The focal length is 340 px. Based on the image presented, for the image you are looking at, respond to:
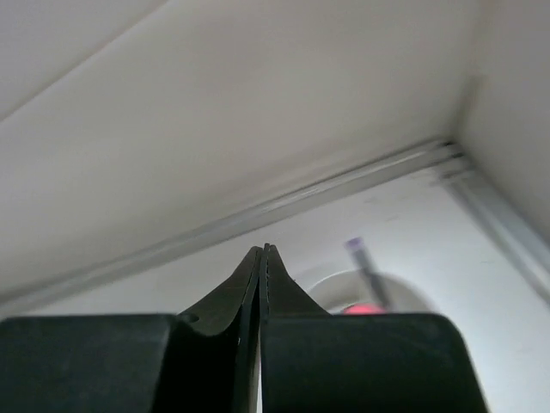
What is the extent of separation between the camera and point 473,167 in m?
0.53

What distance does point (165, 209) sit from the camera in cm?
49.4

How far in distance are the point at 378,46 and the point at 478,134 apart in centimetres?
23.8

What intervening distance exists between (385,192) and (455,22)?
9.05 inches

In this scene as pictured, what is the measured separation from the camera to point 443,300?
404 mm

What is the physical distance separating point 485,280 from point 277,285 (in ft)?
1.34

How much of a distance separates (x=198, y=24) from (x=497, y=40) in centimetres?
34.7

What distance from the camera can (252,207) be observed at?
0.55 meters

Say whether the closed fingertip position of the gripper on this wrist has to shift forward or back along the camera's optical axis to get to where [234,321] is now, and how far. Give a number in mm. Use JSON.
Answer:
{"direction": "back", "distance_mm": 80}

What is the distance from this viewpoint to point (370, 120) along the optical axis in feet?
1.55

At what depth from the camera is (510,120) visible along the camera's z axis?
1.425 ft

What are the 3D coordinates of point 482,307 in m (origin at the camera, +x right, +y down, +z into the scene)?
(0.240, 0.115, 0.392)

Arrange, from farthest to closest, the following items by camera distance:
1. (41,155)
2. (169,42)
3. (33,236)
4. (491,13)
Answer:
(33,236)
(491,13)
(41,155)
(169,42)

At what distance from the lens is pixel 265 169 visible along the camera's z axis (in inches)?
19.33

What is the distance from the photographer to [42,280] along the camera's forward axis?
1.757 feet

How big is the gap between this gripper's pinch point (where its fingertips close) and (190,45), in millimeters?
257

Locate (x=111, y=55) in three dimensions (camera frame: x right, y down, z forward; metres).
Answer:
(-0.151, -0.140, 0.306)

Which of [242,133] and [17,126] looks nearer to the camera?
[17,126]

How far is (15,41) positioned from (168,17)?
0.410 feet

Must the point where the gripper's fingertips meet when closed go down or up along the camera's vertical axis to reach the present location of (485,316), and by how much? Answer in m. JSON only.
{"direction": "down", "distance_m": 0.104}

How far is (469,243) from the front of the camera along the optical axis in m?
0.44

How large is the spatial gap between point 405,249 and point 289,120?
0.23m

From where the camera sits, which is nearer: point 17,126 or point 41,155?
point 17,126

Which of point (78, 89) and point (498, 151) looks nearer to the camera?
point (78, 89)

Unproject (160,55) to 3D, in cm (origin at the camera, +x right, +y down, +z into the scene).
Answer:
(-11.1, -14.6, 32.0)

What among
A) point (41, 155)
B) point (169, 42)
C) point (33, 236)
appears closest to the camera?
point (169, 42)

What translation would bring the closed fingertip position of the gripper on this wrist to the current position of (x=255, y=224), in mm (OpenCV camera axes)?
(-27, 5, 373)
